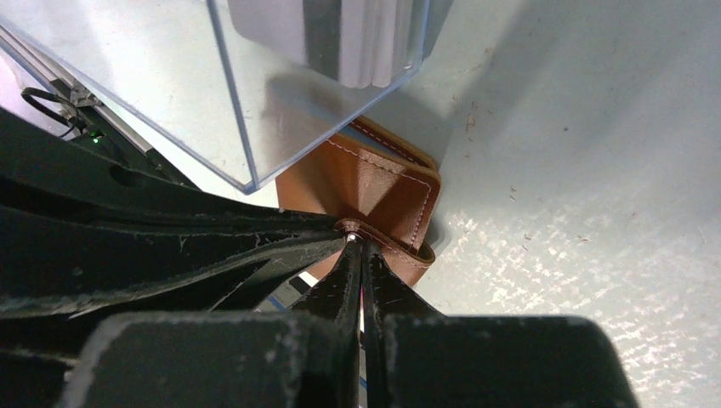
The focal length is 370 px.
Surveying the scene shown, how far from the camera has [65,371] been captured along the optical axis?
0.085 metres

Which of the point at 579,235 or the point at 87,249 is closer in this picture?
the point at 87,249

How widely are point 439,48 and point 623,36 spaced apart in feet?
0.137

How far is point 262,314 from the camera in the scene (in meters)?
0.035

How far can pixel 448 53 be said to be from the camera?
9.8 cm

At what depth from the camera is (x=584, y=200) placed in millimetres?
98

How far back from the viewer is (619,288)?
107 millimetres

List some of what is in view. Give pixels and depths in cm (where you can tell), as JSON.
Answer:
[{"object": "cards", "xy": [365, 43], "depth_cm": 9.1}, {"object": "clear box", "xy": [170, 76]}, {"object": "card holder", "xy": [383, 191], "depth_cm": 13.4}]

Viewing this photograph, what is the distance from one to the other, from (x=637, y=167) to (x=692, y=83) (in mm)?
21

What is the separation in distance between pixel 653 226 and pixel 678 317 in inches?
1.23

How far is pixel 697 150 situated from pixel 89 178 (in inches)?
5.44

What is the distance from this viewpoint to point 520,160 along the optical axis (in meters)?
0.103

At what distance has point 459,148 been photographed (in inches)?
4.49

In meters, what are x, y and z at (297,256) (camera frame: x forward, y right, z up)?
(0.138, -0.025, -0.019)

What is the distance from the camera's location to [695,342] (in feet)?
0.332

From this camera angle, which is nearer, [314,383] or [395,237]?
[314,383]

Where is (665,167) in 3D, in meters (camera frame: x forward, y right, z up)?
(0.081, 0.068, 0.009)

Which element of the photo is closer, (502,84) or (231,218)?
(502,84)
